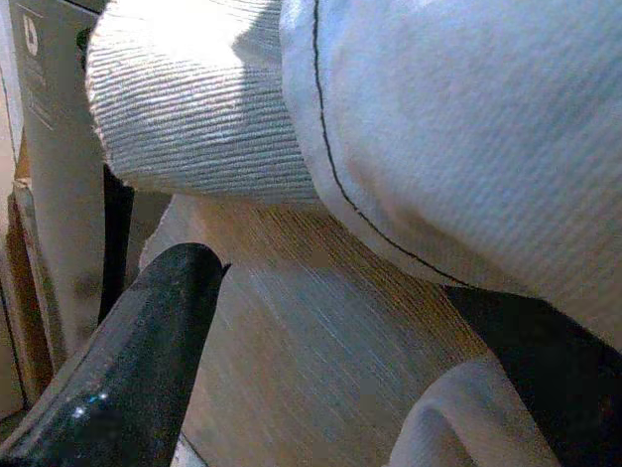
From this vantage point, how far off is the beige cloth @ (322,315), in cm?
Looks like 13.1 centimetres.

From this vantage point, how far off is the surface at (509,361), in cm?
Looks like 8.1 centimetres.

From this vantage point, how far off is the surface at (12,145), in cm?
Looks like 57.9 centimetres.

From this vantage point, how far off is the surface at (302,318), in cm?
Looks like 13.8 centimetres.

From this vantage point, how far off is the surface at (417,413), in cm?
Looks like 9.4 centimetres.

From this vantage point, how far off is the surface at (377,11), in cm?
Looks like 6.1 centimetres.

Between the beige cloth @ (322,315) and the surface at (302,318), what's the distance, in cm?
~0.9 centimetres

What's the distance between the surface at (417,413) and the surface at (12,145), in cm?
roughly 68.9 centimetres

